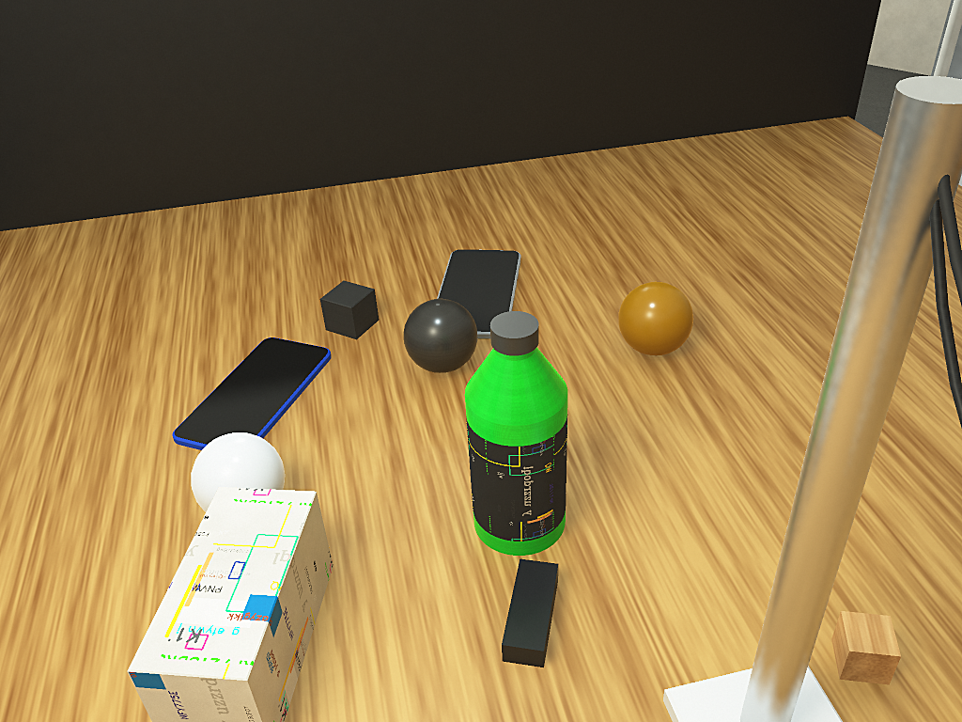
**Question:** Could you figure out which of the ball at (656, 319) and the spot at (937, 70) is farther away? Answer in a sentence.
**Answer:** The spot at (937, 70) is deeper.

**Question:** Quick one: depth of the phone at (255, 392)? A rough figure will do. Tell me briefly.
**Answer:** Close to 75 cm.

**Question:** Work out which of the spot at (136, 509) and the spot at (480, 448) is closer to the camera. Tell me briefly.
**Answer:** The spot at (480, 448), it seems.

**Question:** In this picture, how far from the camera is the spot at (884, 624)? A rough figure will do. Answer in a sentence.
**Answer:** That's 51 cm.

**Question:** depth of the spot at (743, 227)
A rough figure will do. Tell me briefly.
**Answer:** Maybe 97 cm.

